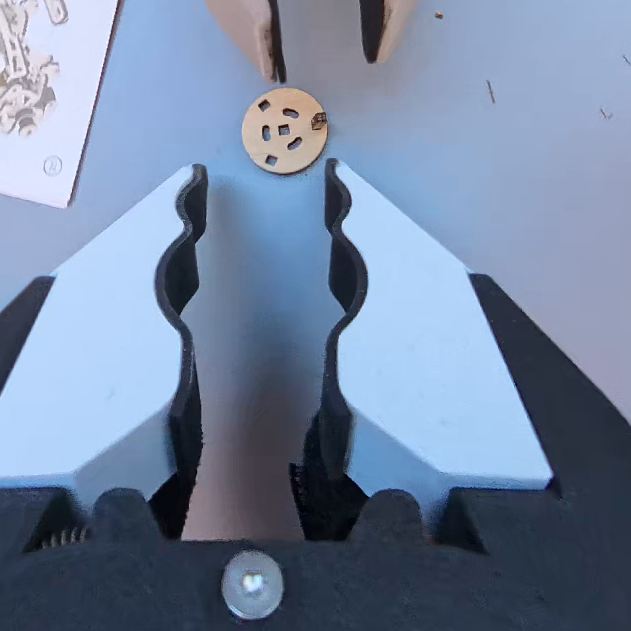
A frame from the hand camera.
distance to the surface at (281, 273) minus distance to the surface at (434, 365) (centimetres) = 7.6
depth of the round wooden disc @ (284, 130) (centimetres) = 15.3
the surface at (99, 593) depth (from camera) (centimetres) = 5.4
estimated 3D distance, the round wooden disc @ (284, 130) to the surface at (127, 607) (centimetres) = 13.0
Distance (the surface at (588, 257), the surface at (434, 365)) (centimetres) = 9.2
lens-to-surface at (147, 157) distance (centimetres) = 15.7
